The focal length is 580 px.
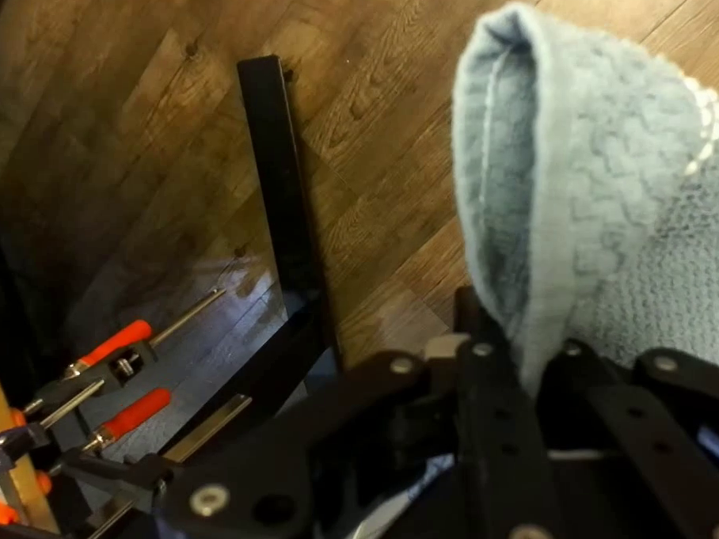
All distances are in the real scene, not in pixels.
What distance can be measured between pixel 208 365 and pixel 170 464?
0.85 meters

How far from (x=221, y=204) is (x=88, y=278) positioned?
0.42m

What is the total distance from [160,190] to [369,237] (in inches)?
17.83

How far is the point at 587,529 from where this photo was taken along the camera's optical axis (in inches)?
3.11

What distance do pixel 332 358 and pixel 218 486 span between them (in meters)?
1.03

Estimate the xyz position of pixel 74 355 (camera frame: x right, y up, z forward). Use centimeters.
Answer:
(-69.8, -21.2, 146.9)

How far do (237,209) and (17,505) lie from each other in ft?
2.53

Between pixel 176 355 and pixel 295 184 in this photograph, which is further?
pixel 176 355

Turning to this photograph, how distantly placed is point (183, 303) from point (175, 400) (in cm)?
27.0

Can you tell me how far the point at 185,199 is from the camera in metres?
1.19

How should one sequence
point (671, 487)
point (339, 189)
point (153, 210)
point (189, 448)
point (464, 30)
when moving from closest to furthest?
point (671, 487) → point (189, 448) → point (464, 30) → point (339, 189) → point (153, 210)

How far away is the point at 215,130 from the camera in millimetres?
1115

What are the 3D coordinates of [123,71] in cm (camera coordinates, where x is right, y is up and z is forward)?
(-44.5, 37.6, 113.5)

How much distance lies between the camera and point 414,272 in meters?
1.07

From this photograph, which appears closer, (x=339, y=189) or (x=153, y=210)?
(x=339, y=189)

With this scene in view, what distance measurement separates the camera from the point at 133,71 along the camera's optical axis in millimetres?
1128

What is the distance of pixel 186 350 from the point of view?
1336 mm

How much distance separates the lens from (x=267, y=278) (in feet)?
3.91

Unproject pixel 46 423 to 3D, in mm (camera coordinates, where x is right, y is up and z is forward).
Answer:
(-216, -107, 416)

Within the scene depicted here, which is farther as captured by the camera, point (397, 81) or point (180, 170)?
point (180, 170)

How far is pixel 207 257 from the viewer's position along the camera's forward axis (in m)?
1.22

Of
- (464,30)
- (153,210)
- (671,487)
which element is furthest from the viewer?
(153,210)

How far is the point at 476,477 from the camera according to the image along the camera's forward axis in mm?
80
